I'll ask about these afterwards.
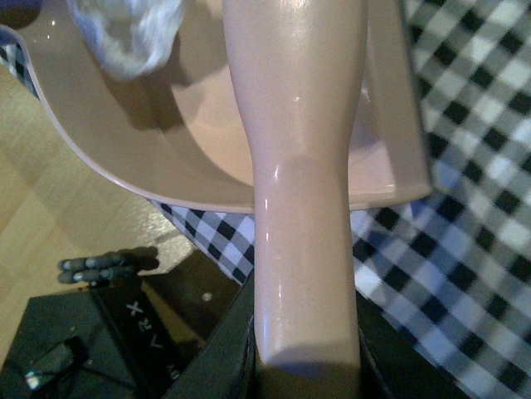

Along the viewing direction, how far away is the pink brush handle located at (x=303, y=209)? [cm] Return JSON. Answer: {"value_cm": 7.6}
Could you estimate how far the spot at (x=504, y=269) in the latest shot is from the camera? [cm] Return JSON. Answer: {"value_cm": 14.6}
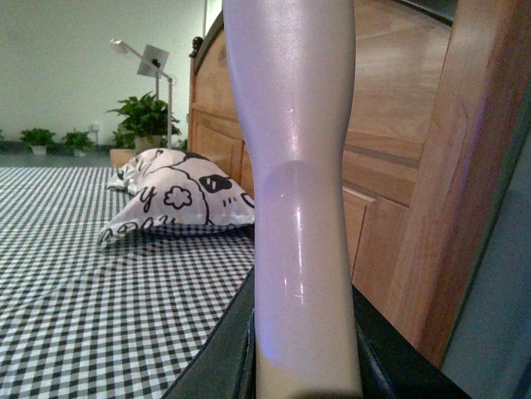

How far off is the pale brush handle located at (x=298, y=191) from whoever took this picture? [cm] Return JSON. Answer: {"value_cm": 8.0}
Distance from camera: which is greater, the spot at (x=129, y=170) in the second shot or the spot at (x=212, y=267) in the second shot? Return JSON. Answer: {"value": "spot at (x=129, y=170) in the second shot"}
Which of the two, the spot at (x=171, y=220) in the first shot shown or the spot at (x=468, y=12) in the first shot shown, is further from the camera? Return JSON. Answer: {"value": "spot at (x=171, y=220) in the first shot shown"}
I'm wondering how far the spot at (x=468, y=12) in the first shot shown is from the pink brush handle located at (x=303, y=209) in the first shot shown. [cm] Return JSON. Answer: {"value_cm": 14.9}
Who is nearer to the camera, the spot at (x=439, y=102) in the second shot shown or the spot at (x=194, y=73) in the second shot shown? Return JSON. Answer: {"value": "spot at (x=439, y=102) in the second shot shown"}
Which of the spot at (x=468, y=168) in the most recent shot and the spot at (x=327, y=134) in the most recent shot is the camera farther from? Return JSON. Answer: {"value": "spot at (x=468, y=168) in the most recent shot"}
